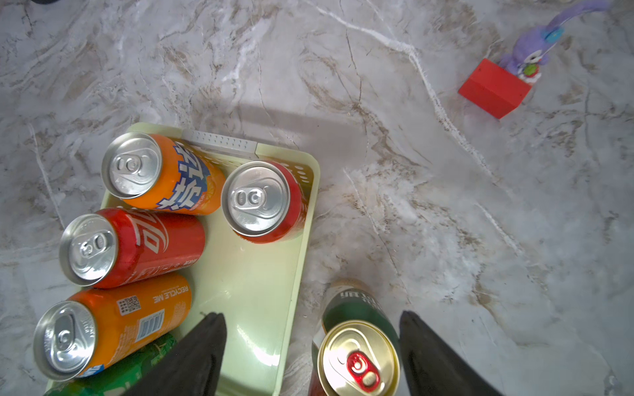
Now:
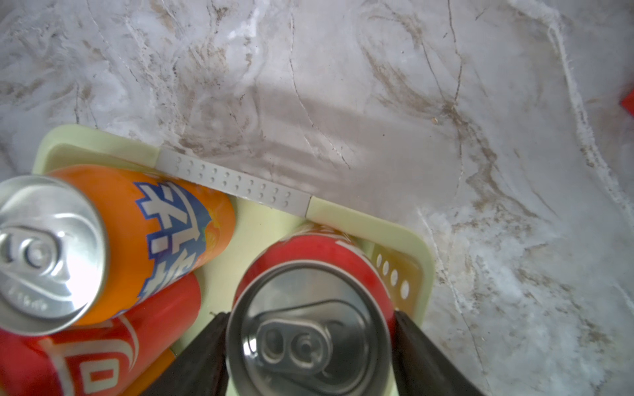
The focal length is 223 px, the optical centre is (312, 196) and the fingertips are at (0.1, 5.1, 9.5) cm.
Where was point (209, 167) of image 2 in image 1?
[207, 134]
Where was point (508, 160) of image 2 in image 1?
[396, 132]
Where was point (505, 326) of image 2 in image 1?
[408, 239]
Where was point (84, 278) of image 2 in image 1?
[151, 175]
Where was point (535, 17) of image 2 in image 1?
[400, 50]
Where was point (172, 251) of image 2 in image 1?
[188, 175]
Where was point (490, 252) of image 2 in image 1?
[392, 191]
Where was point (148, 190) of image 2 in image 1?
[178, 144]
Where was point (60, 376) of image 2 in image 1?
[133, 226]
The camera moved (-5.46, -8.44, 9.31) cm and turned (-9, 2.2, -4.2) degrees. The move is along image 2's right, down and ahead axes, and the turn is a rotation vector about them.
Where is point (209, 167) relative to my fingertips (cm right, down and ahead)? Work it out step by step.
In image 1: (207, 134)
Lens distortion: small
Without the rotation = (207, 134) rotated by (9, -2.2, 4.2) degrees = (196, 84)
Shift in y = 84 − 167 = -83 px
Pixels from centre = 84 − 196 = -112 px
Depth = (focal length × move down − pixels from centre × move ahead) / shift = (223 × (-8.44) − (-112) × 9.31) / (-83) = (-1882.12 − (-1042.72)) / (-83) = -839.4 / (-83) = 10.1 cm
Right of the camera = (x − centre x) × depth / focal length = (209 − 312) × 10.1 / 223 = -4.7 cm
Down from the camera = (y − centre y) × depth / focal length = (167 − 196) × 10.1 / 223 = -1.3 cm
From the fingertips = (right, down, depth) − fingertips = (-4.7, -1.3, 10.1) − (0.1, 5.1, 9.5) = (-4.8, -6.4, 0.6) cm
Would closing now pinch that exact spot? no
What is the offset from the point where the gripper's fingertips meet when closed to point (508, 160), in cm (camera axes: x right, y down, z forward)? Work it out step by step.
In image 1: (396, 132)
Lens distortion: small
Without the rotation = (396, 132) rotated by (9, -2.2, 4.2) degrees = (397, 100)
Shift in x = 397 − 508 = -111 px
Pixels from centre = 397 − 312 = 85 px
Depth = (focal length × move right − pixels from centre × move ahead) / shift = (223 × (-5.46) − 85 × 9.31) / (-111) = (-1217.58 − 791.35) / (-111) = -2008.93 / (-111) = 18.1 cm
Right of the camera ≈ 16.0 cm
Down from the camera ≈ -2.8 cm
From the fingertips = (right, down, depth) − fingertips = (16.0, -2.8, 18.1) − (0.1, 5.1, 9.5) = (15.9, -7.9, 8.6) cm
Would closing now pinch that exact spot? no
